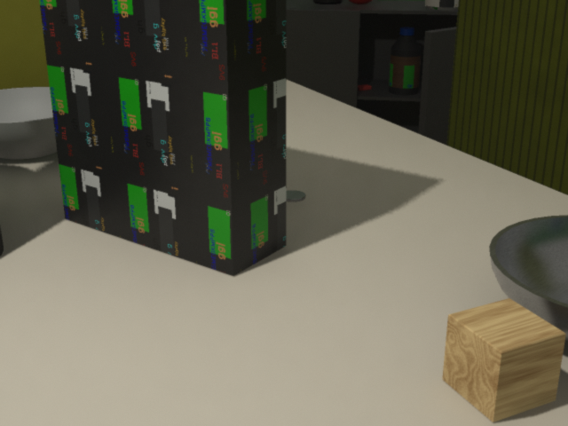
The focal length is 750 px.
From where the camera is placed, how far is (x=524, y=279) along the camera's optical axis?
409 millimetres

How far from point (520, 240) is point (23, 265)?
29.1 centimetres

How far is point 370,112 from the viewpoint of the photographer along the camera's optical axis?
5.931 ft

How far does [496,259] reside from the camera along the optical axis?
1.236 feet

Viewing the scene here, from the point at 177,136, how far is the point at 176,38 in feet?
0.182

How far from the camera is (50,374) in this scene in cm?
34.5

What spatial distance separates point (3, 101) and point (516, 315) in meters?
0.549

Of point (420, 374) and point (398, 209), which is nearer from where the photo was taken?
point (420, 374)

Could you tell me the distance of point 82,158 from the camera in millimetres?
487

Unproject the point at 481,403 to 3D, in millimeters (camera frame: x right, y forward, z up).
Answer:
(83, 317, -80)

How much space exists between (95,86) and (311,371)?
22.6 cm

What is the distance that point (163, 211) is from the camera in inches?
17.95

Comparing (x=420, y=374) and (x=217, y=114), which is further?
(x=217, y=114)

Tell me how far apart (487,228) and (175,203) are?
0.210 m

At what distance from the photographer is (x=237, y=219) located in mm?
428

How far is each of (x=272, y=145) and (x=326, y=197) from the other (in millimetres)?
128

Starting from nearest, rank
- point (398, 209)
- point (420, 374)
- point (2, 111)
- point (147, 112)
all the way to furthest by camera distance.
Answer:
point (420, 374) < point (147, 112) < point (398, 209) < point (2, 111)

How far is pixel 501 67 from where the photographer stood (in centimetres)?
102.6

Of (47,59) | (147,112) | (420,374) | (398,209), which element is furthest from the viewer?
(398,209)

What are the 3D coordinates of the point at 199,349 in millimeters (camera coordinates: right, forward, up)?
(-41, 365, -66)

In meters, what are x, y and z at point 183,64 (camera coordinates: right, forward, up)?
(-0.055, 0.410, 0.081)

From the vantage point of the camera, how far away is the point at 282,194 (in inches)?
18.13
